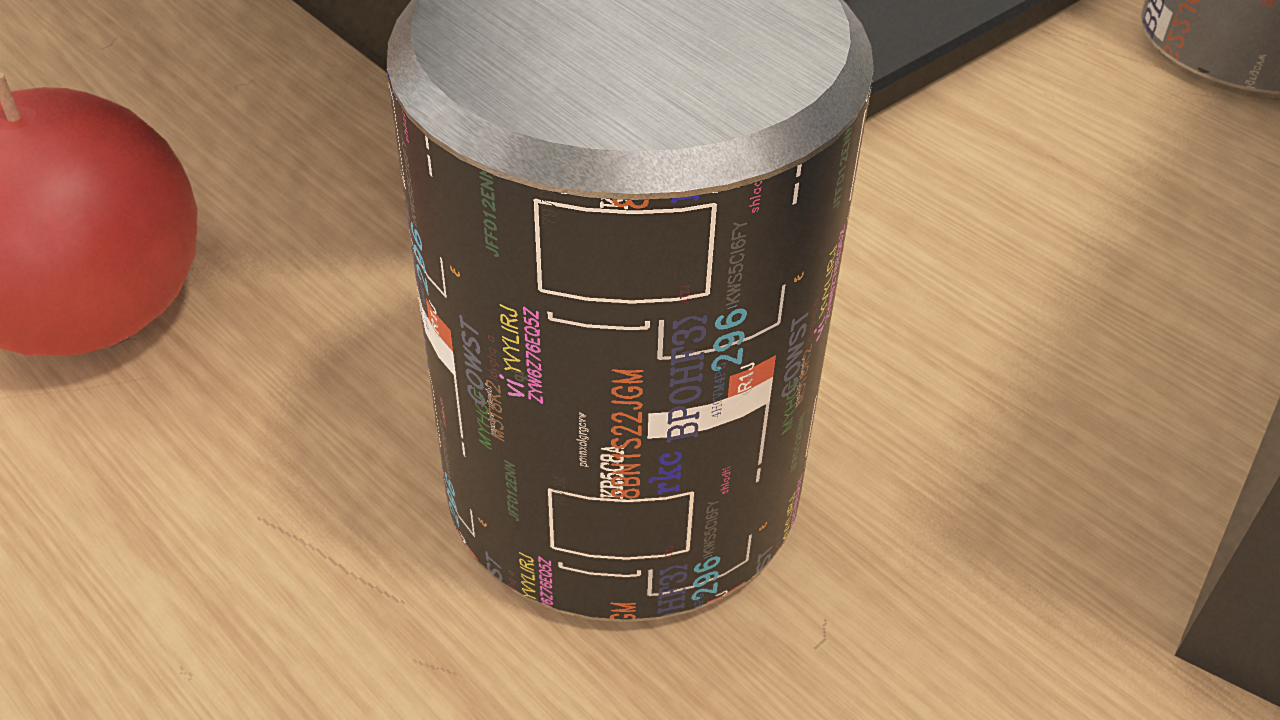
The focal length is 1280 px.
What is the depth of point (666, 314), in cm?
18.7
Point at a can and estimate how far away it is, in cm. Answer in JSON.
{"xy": [626, 278], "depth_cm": 18.1}
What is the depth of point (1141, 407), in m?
0.29
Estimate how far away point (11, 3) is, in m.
0.40
